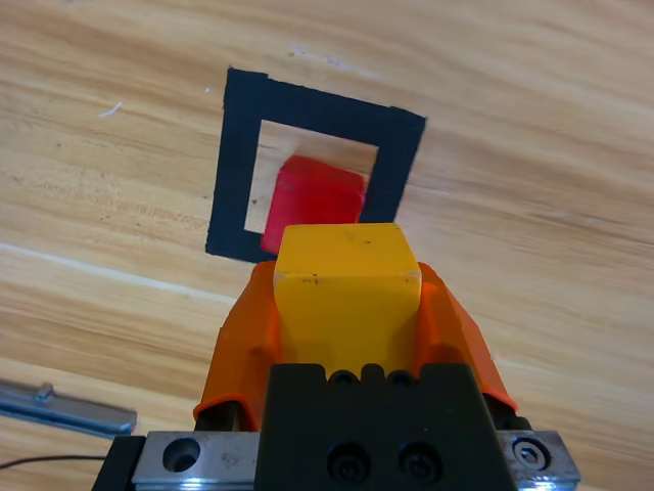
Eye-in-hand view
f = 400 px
red cube pixel: (318, 195)
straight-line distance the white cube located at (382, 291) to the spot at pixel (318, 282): white cube not found
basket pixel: not in view
